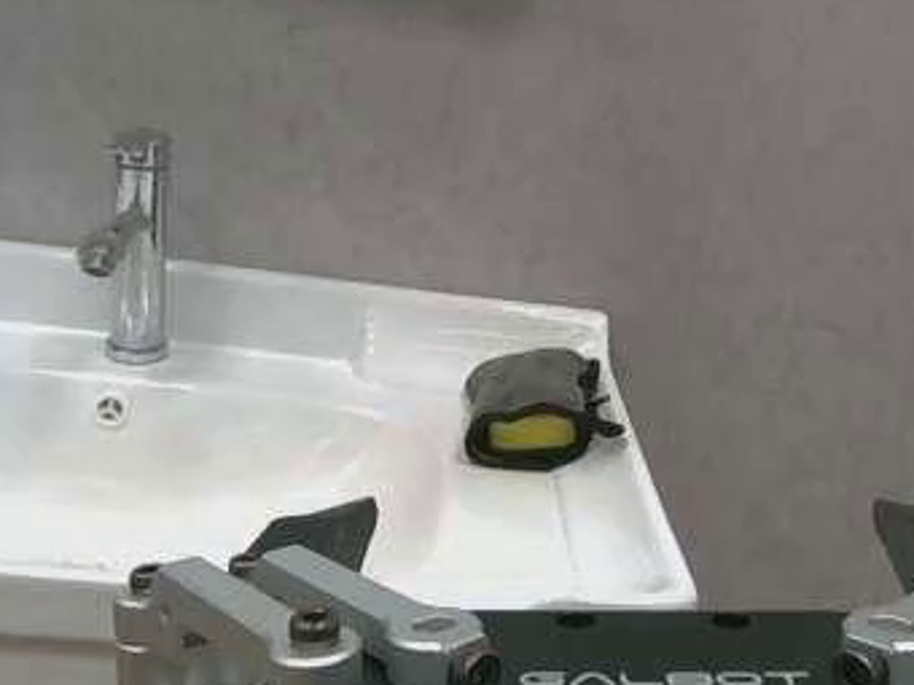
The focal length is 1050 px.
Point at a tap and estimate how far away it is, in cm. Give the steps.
Position in the image: (125, 251)
Edges: (121, 361), (124, 132)
Size in the image = √((124 - 121)² + (361 - 132)²) = 229 px
Real size ≈ 16.5 cm
Depth = focal length × real size / size in the image = 1050 × 16.5 / 229 = 75.7 cm
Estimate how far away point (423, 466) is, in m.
0.69
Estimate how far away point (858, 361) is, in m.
0.86
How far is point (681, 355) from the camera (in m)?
0.84
